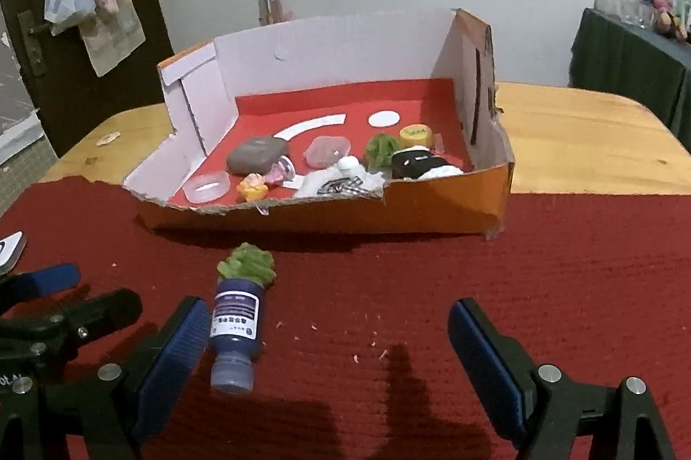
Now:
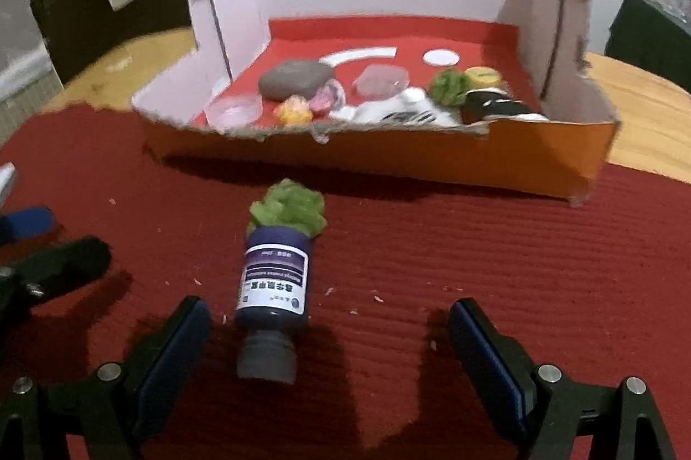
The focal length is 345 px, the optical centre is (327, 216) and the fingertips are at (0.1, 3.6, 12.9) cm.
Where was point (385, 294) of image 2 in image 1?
[320, 324]
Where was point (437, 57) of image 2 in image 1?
[380, 119]
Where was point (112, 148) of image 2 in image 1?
[109, 219]
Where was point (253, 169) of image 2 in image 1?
[221, 236]
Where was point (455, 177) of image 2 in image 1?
[377, 229]
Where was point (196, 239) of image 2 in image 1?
[181, 292]
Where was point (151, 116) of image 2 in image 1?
[140, 196]
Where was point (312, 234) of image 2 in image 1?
[264, 283]
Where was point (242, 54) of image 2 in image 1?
[213, 132]
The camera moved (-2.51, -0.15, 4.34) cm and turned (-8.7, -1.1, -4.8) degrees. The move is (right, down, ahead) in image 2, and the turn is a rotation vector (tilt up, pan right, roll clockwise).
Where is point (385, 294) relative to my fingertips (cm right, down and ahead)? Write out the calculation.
Match in image 1: (320, 324)
Lens distortion: small
Corrected for the turn = (320, 324) rotated by (8.7, 1.1, 4.8) degrees = (320, 268)
Disparity in x = 320 - 385 = -65 px
Pixels from centre = 320 - 327 = -7 px
Depth = (focal length * move right - pixels from centre * move ahead) / disparity = (345 * (-2.51) - (-7) * 4.34) / (-65) = (-865.95 - (-30.38)) / (-65) = -835.57 / (-65) = 12.9 cm
Right of the camera = (x - centre x) * depth / focal length = (385 - 327) * 12.9 / 345 = 2.2 cm
Down from the camera = (y - centre y) * depth / focal length = (294 - 216) * 12.9 / 345 = 2.9 cm
Offset = (right, down, depth) - fingertips = (2.2, 2.9, 12.9) - (0.1, 3.6, 12.9) = (2.1, -0.7, 0.0) cm
Between the fingers? maybe
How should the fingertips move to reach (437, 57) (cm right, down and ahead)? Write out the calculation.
Match in image 1: (380, 119)
Lens distortion: too large to triangulate
Depth ~ 24.9 cm
Right of the camera ~ 9.0 cm
Down from the camera ~ -13.0 cm
Offset = (right, down, depth) - fingertips = (9.0, -13.0, 24.9) - (0.1, 3.6, 12.9) = (8.9, -16.6, 12.0) cm
Between the fingers? no
